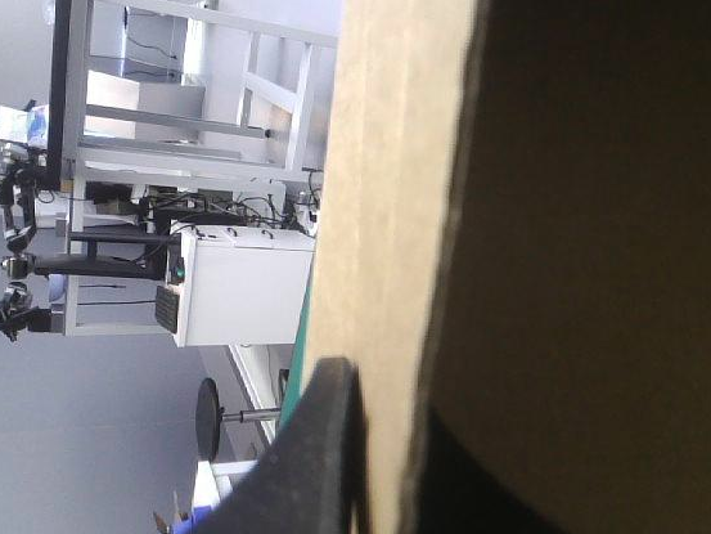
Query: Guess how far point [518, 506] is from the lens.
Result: 7.2 centimeters
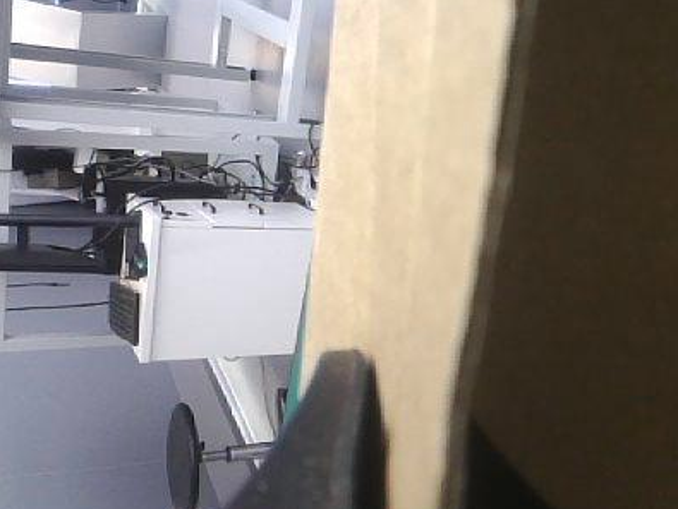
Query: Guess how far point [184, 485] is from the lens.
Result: 272.9 centimeters
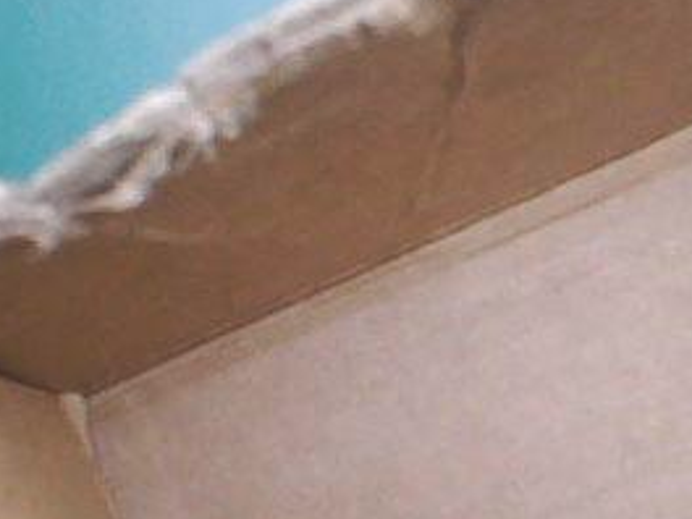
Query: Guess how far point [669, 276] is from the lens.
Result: 17.7 centimeters
